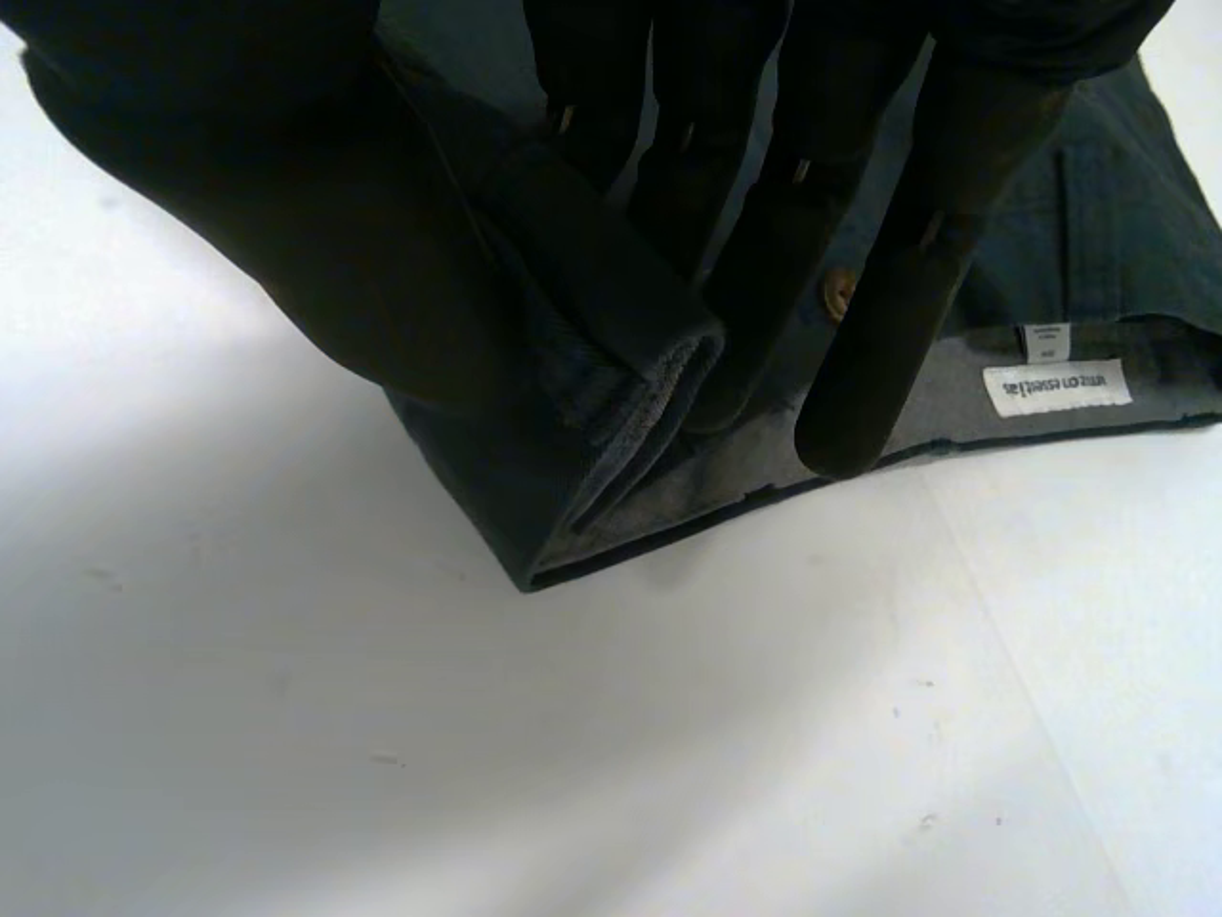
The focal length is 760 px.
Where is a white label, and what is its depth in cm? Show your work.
Position in the image: (1056, 386)
Opposite edges: (1055, 363), (1059, 411)
Size in the image = √((1059 − 1055)² + (411 − 363)²) = 48 px
Real size ≈ 1.6 cm
Depth = focal length × real size / size in the image = 760 × 1.6 / 48 = 25.3 cm
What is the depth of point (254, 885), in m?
0.156
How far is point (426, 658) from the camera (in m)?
0.174
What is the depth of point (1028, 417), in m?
0.245
